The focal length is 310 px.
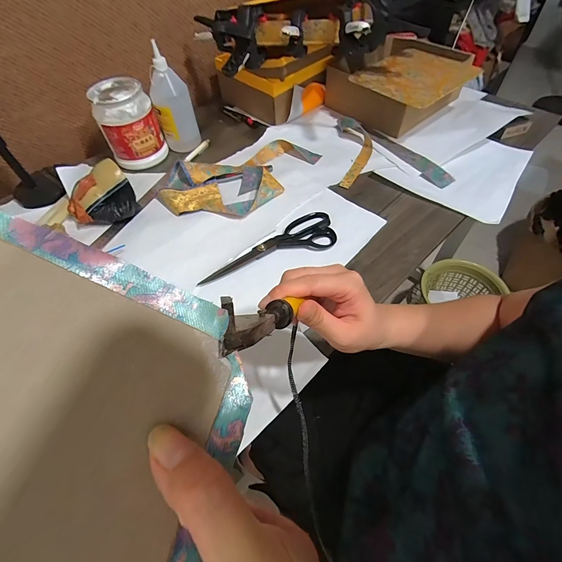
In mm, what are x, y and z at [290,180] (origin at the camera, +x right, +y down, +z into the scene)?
(19, -197, 605)

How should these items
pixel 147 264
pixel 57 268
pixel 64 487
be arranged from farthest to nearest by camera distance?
pixel 147 264
pixel 57 268
pixel 64 487

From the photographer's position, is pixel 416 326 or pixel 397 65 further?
pixel 397 65

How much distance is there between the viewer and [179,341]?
14.1cm

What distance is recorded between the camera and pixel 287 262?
1.631 feet

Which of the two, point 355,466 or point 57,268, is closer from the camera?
point 57,268

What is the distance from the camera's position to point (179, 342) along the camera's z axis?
0.141 m

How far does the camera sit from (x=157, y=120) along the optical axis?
626 millimetres

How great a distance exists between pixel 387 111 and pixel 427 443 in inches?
24.14

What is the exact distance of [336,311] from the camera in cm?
27.6

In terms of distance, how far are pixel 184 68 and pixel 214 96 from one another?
0.317ft

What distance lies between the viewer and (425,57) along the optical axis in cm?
69.6

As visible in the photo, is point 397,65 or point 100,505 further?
point 397,65

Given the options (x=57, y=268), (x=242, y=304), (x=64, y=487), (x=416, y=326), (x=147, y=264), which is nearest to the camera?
(x=64, y=487)

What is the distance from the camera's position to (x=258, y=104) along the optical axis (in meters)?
0.737

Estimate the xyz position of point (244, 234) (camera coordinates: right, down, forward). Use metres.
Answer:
(-0.063, -0.081, 0.538)

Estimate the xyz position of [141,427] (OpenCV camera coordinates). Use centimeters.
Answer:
(-5.6, 5.9, 12.4)

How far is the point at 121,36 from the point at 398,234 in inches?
27.23

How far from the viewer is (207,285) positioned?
1.546ft

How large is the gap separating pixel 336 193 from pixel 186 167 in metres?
0.294

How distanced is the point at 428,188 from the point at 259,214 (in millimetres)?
324

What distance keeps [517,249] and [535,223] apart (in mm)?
111

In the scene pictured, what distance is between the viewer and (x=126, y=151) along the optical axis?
0.619 m
